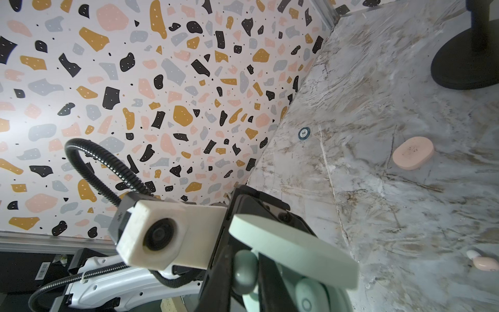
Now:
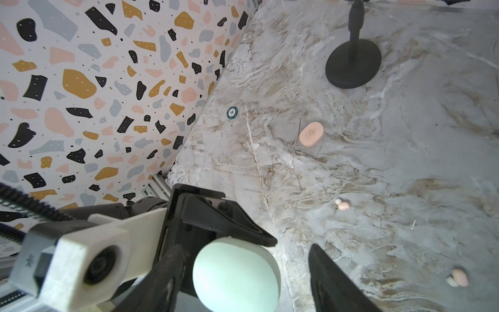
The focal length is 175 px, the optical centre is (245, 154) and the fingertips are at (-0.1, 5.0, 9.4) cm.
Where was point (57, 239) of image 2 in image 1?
[135, 202]
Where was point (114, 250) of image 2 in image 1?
[173, 226]
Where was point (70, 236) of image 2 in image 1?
[143, 201]
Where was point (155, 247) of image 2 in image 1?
[212, 245]
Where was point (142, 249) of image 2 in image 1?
[200, 241]
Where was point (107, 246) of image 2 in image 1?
[166, 217]
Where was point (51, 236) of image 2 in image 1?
[134, 200]
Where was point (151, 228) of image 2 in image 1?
[210, 223]
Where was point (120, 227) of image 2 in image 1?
[181, 206]
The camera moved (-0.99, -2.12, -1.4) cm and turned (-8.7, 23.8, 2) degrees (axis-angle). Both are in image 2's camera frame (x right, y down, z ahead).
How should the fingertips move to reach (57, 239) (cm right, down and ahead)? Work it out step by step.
In image 1: (135, 202)
Lens distortion: small
With the camera's turn undone = (135, 202) rotated by (8.7, -23.8, -2) degrees = (-1, 197)
Disparity in x = -1 - 57 = -58 px
Pixels from centre = -1 - 245 = -246 px
Depth = (focal length * move right - pixels from centre * move ahead) / disparity = (175 * (-0.99) - (-246) * (-1.4)) / (-58) = (-173.25 - 344.4) / (-58) = -517.65 / (-58) = 8.9 cm
Right of the camera ≈ -9.7 cm
Down from the camera ≈ 4.1 cm
From the fingertips = (right, down, depth) - fingertips = (-9.7, 4.1, 8.9) - (-0.1, 5.0, 9.4) = (-9.6, -0.9, -0.5) cm
Between the fingers? no
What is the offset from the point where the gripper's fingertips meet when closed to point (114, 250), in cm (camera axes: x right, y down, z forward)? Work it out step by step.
In image 1: (173, 226)
Lens distortion: small
With the camera's turn undone = (173, 226) rotated by (8.7, -23.8, -2) degrees = (75, 218)
Disparity in x = 75 - 114 = -39 px
Pixels from centre = 75 - 245 = -170 px
Depth = (focal length * move right - pixels from centre * move ahead) / disparity = (175 * (-0.99) - (-170) * (-1.4)) / (-39) = (-173.25 - 238) / (-39) = -411.25 / (-39) = 10.5 cm
Right of the camera ≈ -7.9 cm
Down from the camera ≈ 5.4 cm
From the fingertips = (right, down, depth) - fingertips = (-7.9, 5.4, 10.5) - (-0.1, 5.0, 9.4) = (-7.8, 0.4, 1.1) cm
Between the fingers? no
